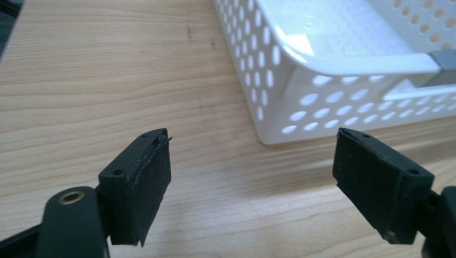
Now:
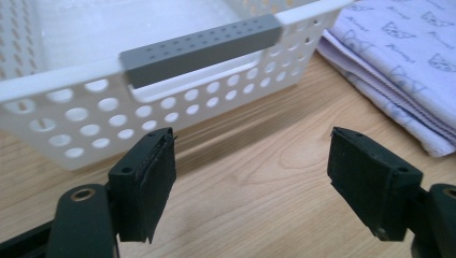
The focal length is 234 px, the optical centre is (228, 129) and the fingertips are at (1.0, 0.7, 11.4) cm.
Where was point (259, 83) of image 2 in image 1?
[451, 105]
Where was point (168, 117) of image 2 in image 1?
[369, 118]
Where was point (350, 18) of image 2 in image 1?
out of view
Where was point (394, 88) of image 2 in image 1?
out of view
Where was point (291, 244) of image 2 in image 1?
out of view
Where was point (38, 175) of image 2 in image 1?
[233, 140]
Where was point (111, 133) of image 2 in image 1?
[324, 120]
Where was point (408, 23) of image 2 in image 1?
out of view
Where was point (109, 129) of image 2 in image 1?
[329, 116]
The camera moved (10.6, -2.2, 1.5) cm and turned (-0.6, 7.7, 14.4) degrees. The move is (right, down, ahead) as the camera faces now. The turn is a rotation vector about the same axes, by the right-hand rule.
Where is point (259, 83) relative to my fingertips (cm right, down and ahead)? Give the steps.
Match in image 1: (451, 105)
Lens distortion: small
Without the rotation = (451, 105) rotated by (0.6, -7.7, -14.4) degrees = (387, 60)
Parallax in x = 387 − 259 = 128 px
Pixels from centre = 387 − 228 = 159 px
Depth = (focal length × move right − pixels from centre × move ahead) ÷ parallax = (234 × 10.6 − 159 × 1.5) ÷ 128 = (2480.4 − 238.5) ÷ 128 = 2241.9 ÷ 128 = 17.5 cm
Right of the camera = (x − centre x) × depth ÷ focal length = (259 − 228) × 17.5 ÷ 234 = 2.3 cm
Down from the camera = (y − centre y) × depth ÷ focal length = (83 − 129) × 17.5 ÷ 234 = -3.4 cm
From the fingertips = (right, down, depth) − fingertips = (2.3, -3.4, 17.5) − (1.0, 0.7, 11.4) = (1.3, -4.1, 6.1) cm
Would closing now pinch that exact spot? no
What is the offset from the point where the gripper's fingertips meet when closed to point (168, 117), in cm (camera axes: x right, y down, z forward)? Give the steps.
Match in image 1: (369, 118)
Lens distortion: small
Without the rotation = (369, 118) rotated by (0.6, -7.7, -14.4) degrees = (323, 88)
Parallax in x = 323 − 168 = 155 px
Pixels from centre = 323 − 228 = 95 px
Depth = (focal length × move right − pixels from centre × move ahead) ÷ parallax = (234 × 10.6 − 95 × 1.5) ÷ 155 = (2480.4 − 142.5) ÷ 155 = 2337.9 ÷ 155 = 15.1 cm
Right of the camera = (x − centre x) × depth ÷ focal length = (168 − 228) × 15.1 ÷ 234 = -3.9 cm
Down from the camera = (y − centre y) × depth ÷ focal length = (117 − 129) × 15.1 ÷ 234 = -0.8 cm
From the fingertips = (right, down, depth) − fingertips = (-3.9, -0.8, 15.1) − (1.0, 0.7, 11.4) = (-4.9, -1.5, 3.7) cm
Would closing now pinch that exact spot? no
